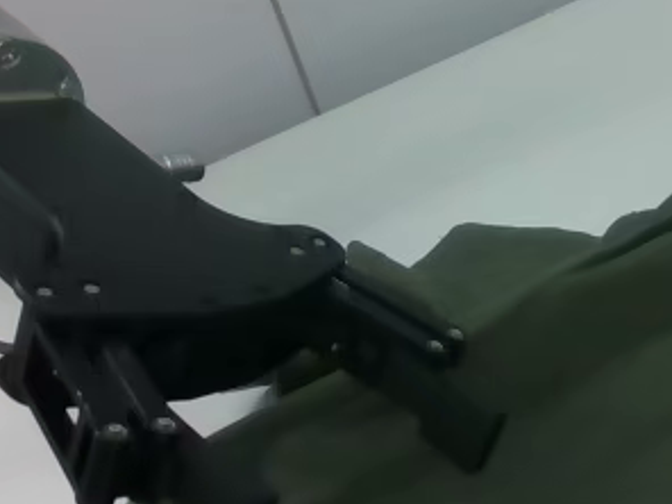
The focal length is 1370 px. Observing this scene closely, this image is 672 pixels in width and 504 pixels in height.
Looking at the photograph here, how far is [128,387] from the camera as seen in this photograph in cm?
31.3

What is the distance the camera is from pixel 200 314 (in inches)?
13.26

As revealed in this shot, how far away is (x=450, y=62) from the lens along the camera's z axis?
0.810 meters

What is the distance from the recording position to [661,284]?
0.499 meters

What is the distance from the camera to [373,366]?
36.8cm

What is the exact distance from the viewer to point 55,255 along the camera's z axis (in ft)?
1.130

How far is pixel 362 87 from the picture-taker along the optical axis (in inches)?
35.04

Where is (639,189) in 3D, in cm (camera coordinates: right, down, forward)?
(13.1, -2.7, 58.4)

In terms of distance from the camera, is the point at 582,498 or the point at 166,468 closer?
the point at 166,468

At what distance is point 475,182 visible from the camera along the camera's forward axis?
650 millimetres

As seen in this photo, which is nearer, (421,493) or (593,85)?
(421,493)

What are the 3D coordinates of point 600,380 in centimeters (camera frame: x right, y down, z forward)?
(9.1, 4.4, 46.7)

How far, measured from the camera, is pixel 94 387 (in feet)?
1.031

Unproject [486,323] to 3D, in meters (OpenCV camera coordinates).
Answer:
(0.056, 0.027, 0.510)

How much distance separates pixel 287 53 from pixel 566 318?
16.40 inches

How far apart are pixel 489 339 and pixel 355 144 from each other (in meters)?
0.267

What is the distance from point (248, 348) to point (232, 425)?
6.55 inches

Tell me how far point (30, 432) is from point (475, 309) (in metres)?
0.194

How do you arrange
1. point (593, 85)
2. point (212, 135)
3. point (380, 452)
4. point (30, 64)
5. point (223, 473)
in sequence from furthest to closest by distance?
point (212, 135)
point (593, 85)
point (380, 452)
point (30, 64)
point (223, 473)

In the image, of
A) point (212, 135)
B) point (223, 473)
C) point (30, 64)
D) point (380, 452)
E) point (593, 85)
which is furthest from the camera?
point (212, 135)

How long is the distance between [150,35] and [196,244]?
505mm

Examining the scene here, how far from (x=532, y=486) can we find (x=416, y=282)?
15.5 cm

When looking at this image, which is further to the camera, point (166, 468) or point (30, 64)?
point (30, 64)
